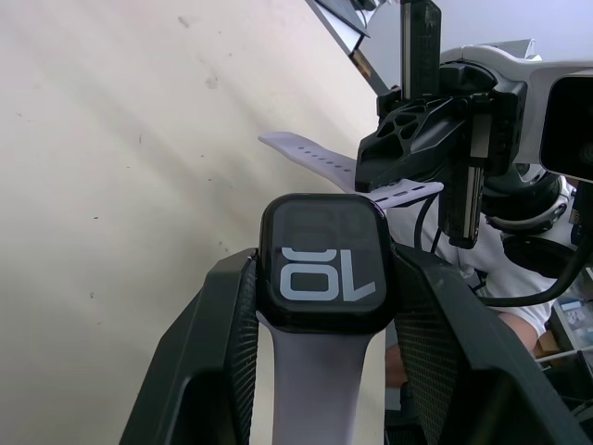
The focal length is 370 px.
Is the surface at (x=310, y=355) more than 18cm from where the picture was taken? No.
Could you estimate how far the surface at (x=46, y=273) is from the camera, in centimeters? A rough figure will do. Approx. 12cm.
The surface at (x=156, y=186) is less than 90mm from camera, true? No.
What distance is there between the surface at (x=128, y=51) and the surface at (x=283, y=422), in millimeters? Approx. 199mm.
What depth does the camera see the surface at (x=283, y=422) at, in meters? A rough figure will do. Approx. 0.09m.
